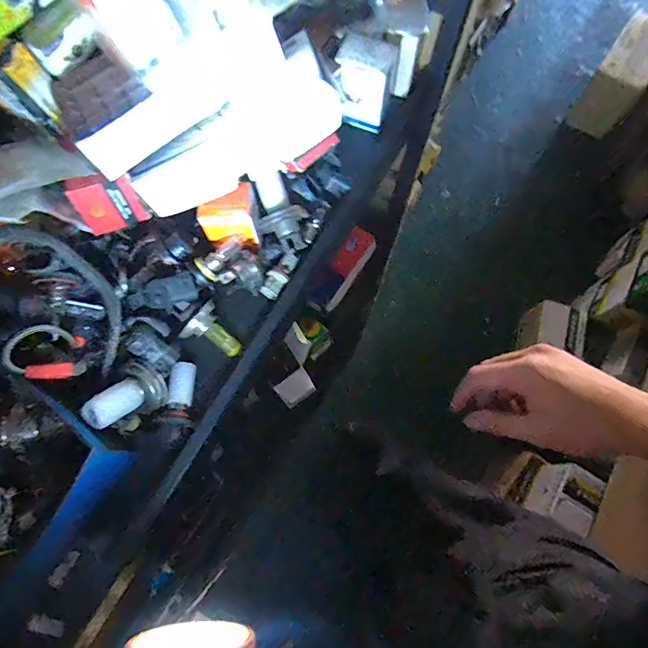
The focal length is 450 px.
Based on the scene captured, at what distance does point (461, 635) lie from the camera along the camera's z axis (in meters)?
0.600

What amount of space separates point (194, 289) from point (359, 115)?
239mm

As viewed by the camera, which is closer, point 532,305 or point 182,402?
point 182,402

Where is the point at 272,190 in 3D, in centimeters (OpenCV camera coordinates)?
(-4.5, -11.7, 39.4)

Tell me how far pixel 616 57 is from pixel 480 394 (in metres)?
2.257

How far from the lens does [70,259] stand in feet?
1.091

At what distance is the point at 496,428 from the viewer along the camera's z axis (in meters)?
0.403

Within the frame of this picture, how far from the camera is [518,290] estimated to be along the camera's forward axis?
1612 mm

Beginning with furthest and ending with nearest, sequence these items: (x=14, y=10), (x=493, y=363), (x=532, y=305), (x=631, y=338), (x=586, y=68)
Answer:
(x=586, y=68), (x=532, y=305), (x=631, y=338), (x=493, y=363), (x=14, y=10)

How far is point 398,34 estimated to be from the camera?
0.409 meters

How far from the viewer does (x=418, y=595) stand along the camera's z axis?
2.107 ft

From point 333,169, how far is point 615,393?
30.6 centimetres

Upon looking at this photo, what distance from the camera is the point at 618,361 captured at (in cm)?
141.7

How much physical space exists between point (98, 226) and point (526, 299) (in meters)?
1.514

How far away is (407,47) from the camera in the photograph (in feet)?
1.363

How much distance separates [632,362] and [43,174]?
1.599 metres

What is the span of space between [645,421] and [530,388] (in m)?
0.082

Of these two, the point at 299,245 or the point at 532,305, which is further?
the point at 532,305

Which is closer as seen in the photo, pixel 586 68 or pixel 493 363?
pixel 493 363

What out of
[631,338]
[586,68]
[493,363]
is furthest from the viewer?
[586,68]

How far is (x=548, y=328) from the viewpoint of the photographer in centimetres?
151.2

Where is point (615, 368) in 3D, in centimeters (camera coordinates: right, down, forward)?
(92.7, 14.1, 143.2)

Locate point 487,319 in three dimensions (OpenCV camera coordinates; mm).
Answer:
(561, -15, 1550)
